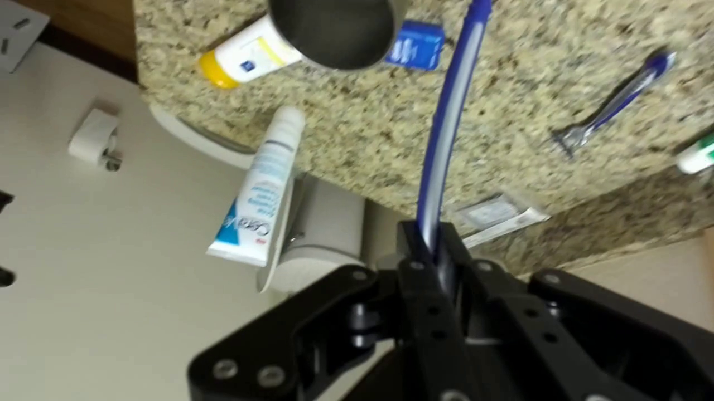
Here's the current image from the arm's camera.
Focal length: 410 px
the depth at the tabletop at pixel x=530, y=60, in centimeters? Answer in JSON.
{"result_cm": 35.3}
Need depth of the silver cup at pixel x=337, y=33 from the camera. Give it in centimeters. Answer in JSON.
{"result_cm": 26.9}
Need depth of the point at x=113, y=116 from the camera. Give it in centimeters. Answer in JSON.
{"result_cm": 171.4}
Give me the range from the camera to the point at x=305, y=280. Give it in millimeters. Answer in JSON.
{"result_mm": 1347}
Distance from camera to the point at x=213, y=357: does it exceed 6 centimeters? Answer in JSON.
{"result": true}
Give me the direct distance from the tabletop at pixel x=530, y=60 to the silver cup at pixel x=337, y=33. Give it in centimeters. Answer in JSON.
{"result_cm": 18.3}
